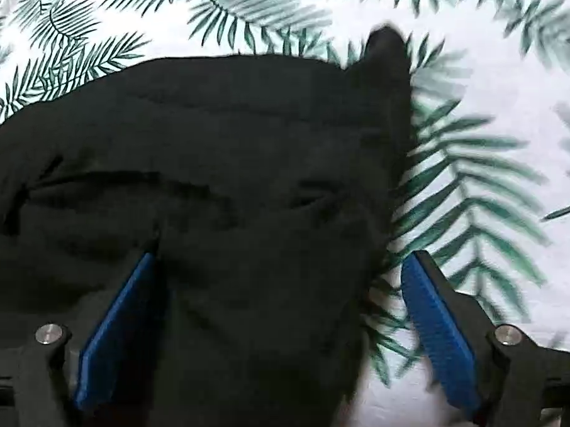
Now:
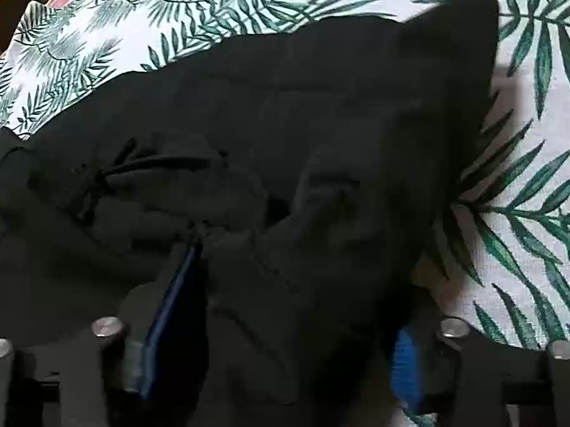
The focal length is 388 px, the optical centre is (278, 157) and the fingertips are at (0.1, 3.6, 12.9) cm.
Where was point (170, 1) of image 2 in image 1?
[224, 10]
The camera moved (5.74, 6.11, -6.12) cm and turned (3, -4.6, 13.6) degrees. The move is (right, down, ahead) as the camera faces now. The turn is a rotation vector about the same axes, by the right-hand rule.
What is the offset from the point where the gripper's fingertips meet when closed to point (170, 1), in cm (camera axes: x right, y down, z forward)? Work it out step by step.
Same point in image 1: (224, 10)
Lens distortion: too large to triangulate
Estimated depth ≈ 31.0 cm
Right of the camera ≈ -9.4 cm
Down from the camera ≈ -13.7 cm
From the fingertips = (right, down, depth) - fingertips = (-9.4, -13.7, 31.0) - (0.1, 3.6, 12.9) = (-9.5, -17.3, 18.1) cm
If I closed now, would that point be between the fingertips? no
